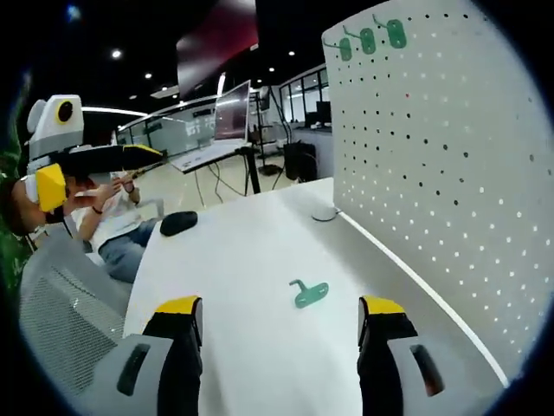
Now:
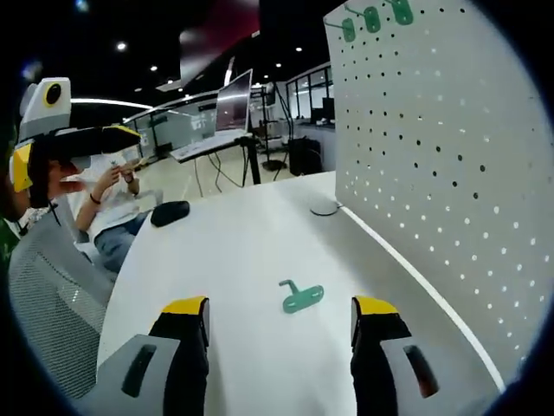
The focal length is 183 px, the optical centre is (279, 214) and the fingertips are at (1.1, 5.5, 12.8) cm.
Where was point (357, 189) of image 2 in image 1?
[354, 197]
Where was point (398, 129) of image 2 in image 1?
[391, 144]
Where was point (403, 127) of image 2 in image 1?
[396, 143]
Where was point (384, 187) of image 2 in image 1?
[377, 195]
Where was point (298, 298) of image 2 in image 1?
[307, 295]
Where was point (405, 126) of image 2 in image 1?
[398, 142]
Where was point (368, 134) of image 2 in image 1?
[363, 149]
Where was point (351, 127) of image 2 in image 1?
[347, 142]
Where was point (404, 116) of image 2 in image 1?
[396, 133]
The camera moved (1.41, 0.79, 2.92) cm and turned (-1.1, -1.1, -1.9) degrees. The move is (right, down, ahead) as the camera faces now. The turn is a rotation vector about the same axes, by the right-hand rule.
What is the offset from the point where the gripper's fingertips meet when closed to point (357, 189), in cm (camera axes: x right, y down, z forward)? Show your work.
Match in image 1: (354, 197)
Lens distortion: small
Corrected for the turn = (354, 197) rotated by (1.1, 1.1, 1.9) degrees = (359, 196)
Disparity in y = 196 − 189 = 7 px, too small to triangulate
Depth ≈ 26.9 cm
Right of the camera ≈ 12.3 cm
Down from the camera ≈ -4.0 cm
From the fingertips = (right, down, depth) − fingertips = (12.3, -4.0, 26.9) − (1.1, 5.5, 12.8) = (11.2, -9.5, 14.1) cm
If I closed now, would that point be between the fingertips? no
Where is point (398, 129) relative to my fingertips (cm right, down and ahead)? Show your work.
Match in image 1: (391, 144)
Lens distortion: too large to triangulate
Depth ≈ 15.8 cm
Right of the camera ≈ 13.4 cm
Down from the camera ≈ -9.6 cm
From the fingertips = (right, down, depth) − fingertips = (13.4, -9.6, 15.8) − (1.1, 5.5, 12.8) = (12.3, -15.1, 3.0) cm
If I closed now, would that point be between the fingertips? no
